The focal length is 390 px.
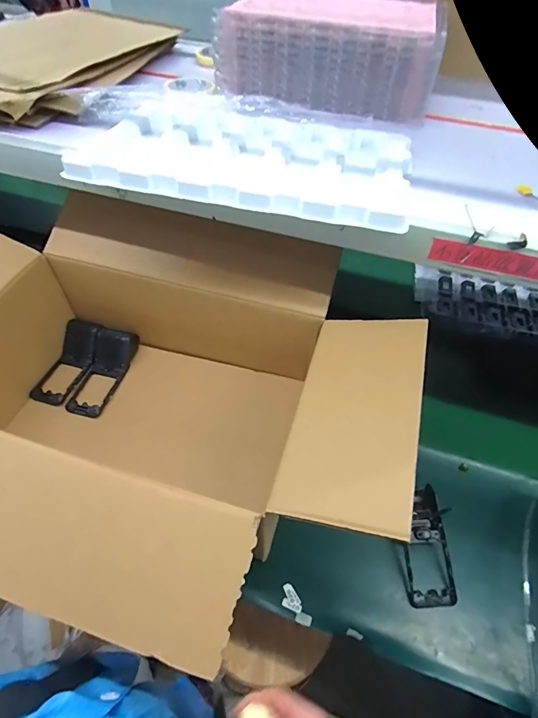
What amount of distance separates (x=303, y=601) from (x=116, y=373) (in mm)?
529

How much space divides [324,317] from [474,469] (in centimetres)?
42.6

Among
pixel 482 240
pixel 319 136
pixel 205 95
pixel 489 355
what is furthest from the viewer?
pixel 489 355

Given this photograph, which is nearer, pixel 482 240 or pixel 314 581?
pixel 482 240

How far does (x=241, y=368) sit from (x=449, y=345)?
0.532m

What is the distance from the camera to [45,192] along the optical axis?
1.411m

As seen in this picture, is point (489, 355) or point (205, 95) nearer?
point (205, 95)

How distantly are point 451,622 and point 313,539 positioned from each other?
9.39 inches

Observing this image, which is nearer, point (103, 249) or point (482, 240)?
point (482, 240)

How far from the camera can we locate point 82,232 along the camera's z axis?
0.703 meters

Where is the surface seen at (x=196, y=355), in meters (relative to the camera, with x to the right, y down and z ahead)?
(-0.150, -0.007, 0.826)

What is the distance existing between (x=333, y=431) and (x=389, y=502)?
106 mm

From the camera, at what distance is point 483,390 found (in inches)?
37.76

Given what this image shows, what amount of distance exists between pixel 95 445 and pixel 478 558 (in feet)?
2.265

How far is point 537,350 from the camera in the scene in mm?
922

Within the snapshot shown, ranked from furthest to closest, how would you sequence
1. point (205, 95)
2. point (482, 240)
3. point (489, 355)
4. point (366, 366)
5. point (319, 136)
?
point (489, 355) > point (205, 95) > point (319, 136) > point (366, 366) > point (482, 240)

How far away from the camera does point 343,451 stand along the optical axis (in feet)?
1.532

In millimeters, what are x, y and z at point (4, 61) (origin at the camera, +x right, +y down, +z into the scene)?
(-445, -501, 662)

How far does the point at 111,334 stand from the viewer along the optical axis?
2.637ft

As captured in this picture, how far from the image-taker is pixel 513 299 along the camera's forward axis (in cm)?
100.6

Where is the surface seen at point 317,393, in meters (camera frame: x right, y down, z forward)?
(0.065, 0.046, 0.526)

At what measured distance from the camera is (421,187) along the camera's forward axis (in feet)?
1.632

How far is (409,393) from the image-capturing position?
18.92 inches
